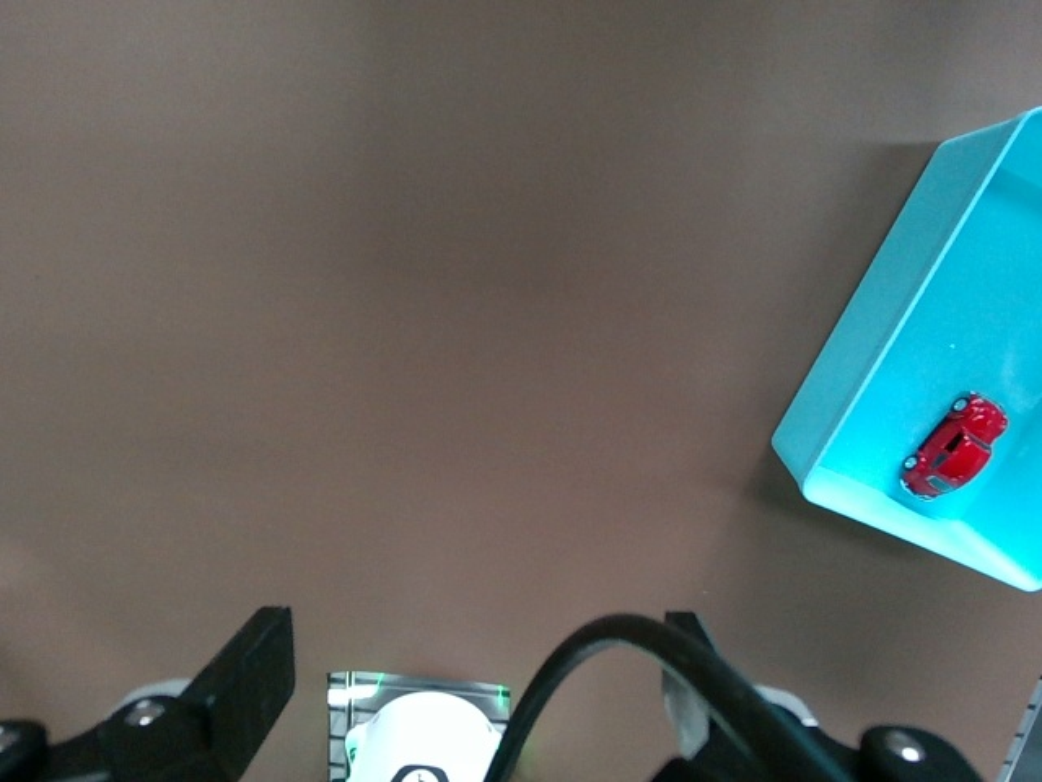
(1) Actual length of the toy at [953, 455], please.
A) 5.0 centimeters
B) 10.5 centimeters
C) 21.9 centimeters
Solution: B) 10.5 centimeters
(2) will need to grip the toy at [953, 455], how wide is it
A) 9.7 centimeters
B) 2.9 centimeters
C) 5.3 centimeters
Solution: C) 5.3 centimeters
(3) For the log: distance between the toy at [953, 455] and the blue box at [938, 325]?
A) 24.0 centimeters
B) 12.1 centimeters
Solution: B) 12.1 centimeters
